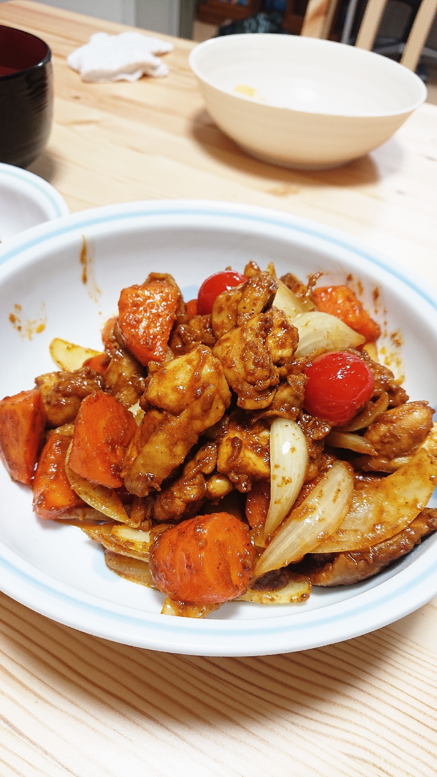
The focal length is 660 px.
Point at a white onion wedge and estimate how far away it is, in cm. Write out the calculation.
Position in the image: (284, 469)
Opposite edges: (271, 533), (290, 421)
Size in the image = √((290 - 271)² + (533 - 421)²) = 114 px
Actual size ≈ 4.0 cm
Depth = focal length × actual size / size in the image = 660 × 4.0 / 114 = 23.2 cm
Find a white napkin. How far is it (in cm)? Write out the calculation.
Position in the image: (119, 57)
Opposite edges: (67, 60), (172, 49)
Size in the image = √((172 - 67)² + (60 - 49)²) = 106 px
Actual size ≈ 9.2 cm
Depth = focal length × actual size / size in the image = 660 × 9.2 / 106 = 57.3 cm
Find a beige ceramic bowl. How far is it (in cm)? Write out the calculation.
Position in the image: (303, 97)
Opposite edges: (199, 81), (418, 106)
Size in the image = √((418 - 199)² + (106 - 81)²) = 220 px
Actual size ≈ 17.2 cm
Depth = focal length × actual size / size in the image = 660 × 17.2 / 220 = 51.6 cm
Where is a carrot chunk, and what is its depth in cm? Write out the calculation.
Position in the image: (203, 559)
Opposite edges: (151, 572), (252, 547)
Size in the image = √((252 - 151)² + (572 - 547)²) = 104 px
Actual size ≈ 3.5 cm
Depth = focal length × actual size / size in the image = 660 × 3.5 / 104 = 22.2 cm
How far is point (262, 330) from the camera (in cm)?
24.6
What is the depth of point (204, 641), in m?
0.19
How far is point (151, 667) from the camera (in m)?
0.22
